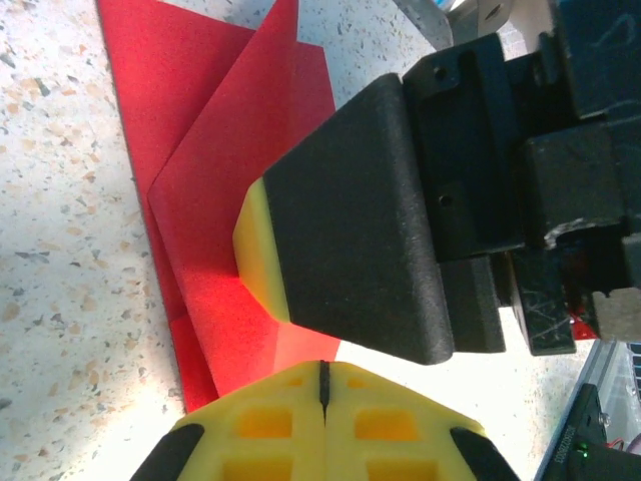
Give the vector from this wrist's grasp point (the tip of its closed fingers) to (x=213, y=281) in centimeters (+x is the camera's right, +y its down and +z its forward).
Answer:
(-3.6, -2.1, 3.3)

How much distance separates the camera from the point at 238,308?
5.15 inches

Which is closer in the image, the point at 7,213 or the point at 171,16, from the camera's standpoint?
the point at 7,213

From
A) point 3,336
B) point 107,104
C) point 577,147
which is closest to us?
point 577,147

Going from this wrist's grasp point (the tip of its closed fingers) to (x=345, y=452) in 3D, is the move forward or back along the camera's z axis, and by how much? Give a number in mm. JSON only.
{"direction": "back", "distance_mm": 36}

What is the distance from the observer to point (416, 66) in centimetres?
7.9

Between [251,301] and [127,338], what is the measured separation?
40 millimetres

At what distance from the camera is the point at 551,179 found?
0.063 m

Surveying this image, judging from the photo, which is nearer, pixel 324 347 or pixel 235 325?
pixel 235 325

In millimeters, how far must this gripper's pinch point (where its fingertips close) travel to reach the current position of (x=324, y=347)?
63

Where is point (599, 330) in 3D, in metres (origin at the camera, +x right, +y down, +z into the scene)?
(0.049, 0.016, 0.067)

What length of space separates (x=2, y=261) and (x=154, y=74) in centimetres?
6.8

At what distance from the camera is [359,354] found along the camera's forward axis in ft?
0.565

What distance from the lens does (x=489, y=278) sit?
7.6cm

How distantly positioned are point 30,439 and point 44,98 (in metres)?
0.085

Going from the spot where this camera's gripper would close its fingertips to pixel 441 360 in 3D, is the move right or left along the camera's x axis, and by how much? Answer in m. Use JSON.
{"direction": "right", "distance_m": 0.022}

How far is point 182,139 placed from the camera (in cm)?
12.4

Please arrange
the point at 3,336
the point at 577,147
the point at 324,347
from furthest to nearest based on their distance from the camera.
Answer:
the point at 324,347 → the point at 3,336 → the point at 577,147

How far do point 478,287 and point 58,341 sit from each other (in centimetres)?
10.1

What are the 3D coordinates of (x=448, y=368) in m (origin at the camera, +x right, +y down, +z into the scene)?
(0.073, 0.073, 0.221)

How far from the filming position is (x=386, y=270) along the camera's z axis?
0.078 m

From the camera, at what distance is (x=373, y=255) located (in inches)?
3.11

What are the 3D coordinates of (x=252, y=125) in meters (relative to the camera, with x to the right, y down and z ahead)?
(-0.025, -0.042, 0.143)

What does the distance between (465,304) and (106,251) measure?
3.68 inches

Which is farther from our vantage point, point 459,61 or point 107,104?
point 107,104

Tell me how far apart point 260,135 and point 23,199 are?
7.7cm

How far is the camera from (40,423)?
9.4cm
